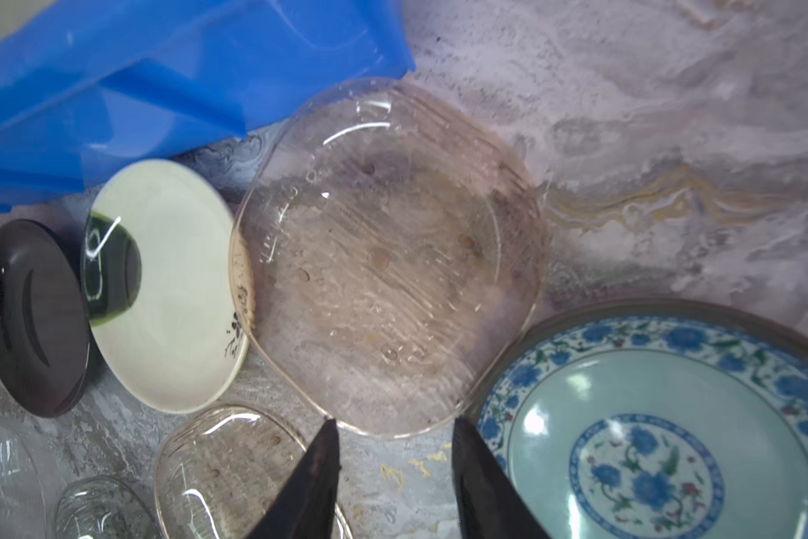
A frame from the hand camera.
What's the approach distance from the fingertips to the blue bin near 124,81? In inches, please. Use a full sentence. Projected onto the approach axis, the distance from the fingertips to the blue bin near 124,81 comes to 2.4 in.
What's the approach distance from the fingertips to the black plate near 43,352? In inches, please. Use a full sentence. Projected onto the approach axis, the distance from the fingertips to the black plate near 43,352 comes to 5.3 in.
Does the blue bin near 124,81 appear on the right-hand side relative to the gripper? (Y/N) N
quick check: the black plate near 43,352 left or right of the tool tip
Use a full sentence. The lateral correction needed for the black plate near 43,352 is to the left.
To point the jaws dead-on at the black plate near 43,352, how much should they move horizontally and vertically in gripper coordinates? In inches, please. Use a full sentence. Aligning the claw with the black plate near 43,352 in the gripper's own frame takes 11.8 in to the left and 3.6 in down.
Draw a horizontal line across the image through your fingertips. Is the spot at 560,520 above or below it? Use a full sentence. The spot at 560,520 appears below the fingertips in the image.
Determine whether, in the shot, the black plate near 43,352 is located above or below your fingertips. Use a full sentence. The black plate near 43,352 appears above the fingertips in the shot.
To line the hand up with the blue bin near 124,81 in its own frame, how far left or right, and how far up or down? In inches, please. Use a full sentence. The in-plane displacement from the gripper axis to the blue bin near 124,81 amounts to 3.8 in to the left and 3.7 in up.
